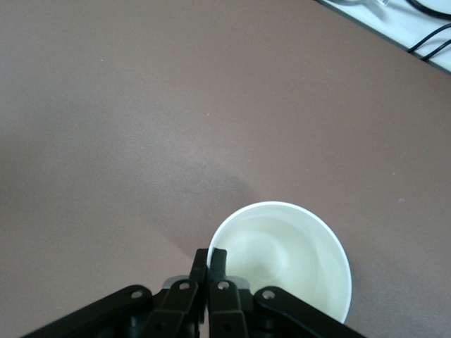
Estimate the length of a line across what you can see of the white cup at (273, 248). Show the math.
True span ≈ 7.7 cm
Edge pixels: (217, 230), (350, 274)
Apparent span = √((350 - 217)² + (274 - 230)²) = 140 px
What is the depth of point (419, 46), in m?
0.25
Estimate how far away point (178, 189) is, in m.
0.24
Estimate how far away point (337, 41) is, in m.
0.25
